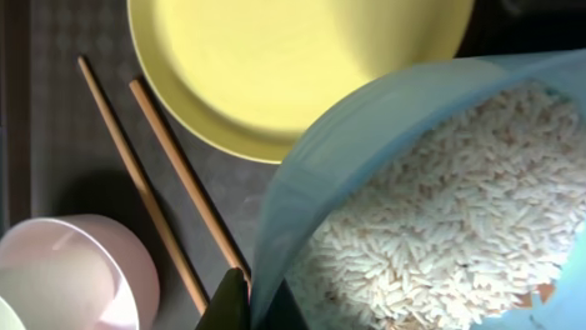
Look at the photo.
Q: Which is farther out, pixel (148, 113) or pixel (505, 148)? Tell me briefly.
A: Pixel (148, 113) is the farther one.
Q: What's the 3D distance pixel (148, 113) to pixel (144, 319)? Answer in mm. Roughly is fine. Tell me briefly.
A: My estimate is 132 mm.
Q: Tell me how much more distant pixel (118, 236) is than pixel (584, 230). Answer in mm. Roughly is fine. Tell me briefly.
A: Looks like 112 mm.
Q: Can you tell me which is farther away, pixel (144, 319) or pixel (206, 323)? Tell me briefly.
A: Farther: pixel (144, 319)
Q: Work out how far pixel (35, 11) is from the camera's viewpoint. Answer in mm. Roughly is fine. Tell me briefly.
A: 265 mm, roughly.
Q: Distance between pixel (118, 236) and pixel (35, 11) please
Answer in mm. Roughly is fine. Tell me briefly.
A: That's roughly 170 mm.
